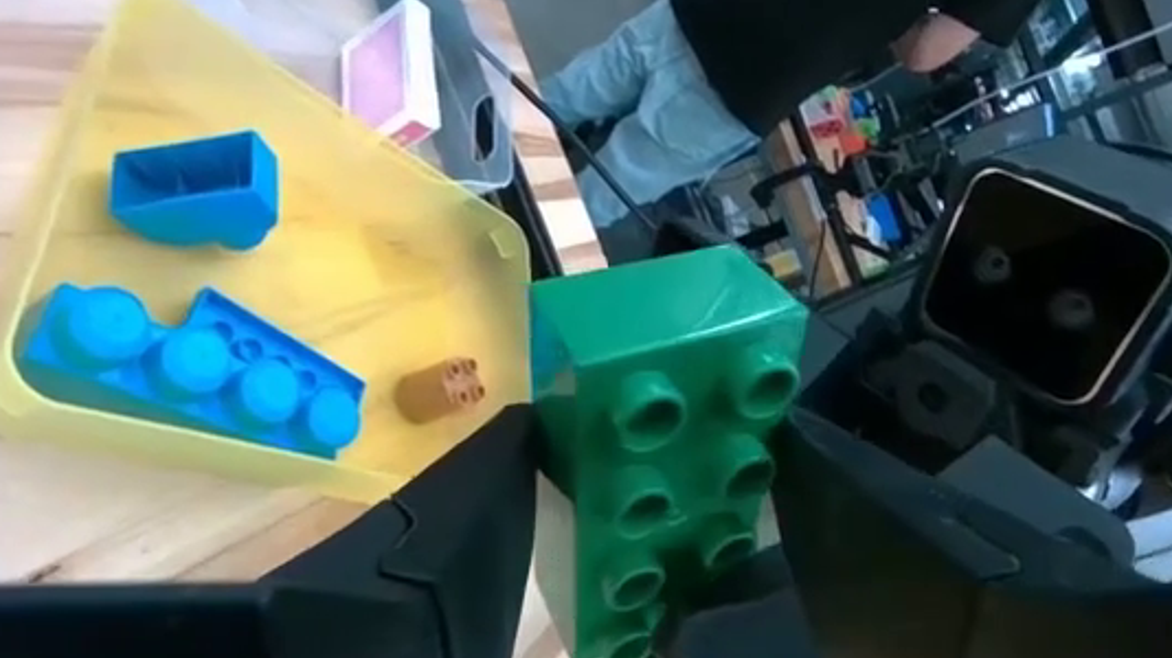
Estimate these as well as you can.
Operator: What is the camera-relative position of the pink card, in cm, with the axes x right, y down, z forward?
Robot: (-12.8, -16.2, 43.7)
